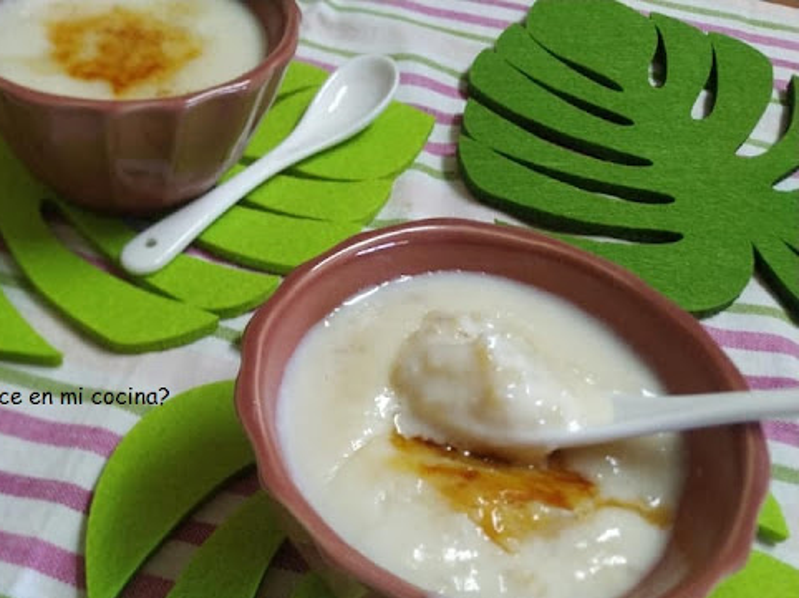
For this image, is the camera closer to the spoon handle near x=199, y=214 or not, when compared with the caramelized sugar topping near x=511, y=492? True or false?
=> false
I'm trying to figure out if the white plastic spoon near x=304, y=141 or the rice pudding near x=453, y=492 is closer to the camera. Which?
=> rice pudding
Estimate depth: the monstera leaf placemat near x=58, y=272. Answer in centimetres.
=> 43.0
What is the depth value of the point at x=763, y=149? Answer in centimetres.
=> 47.1
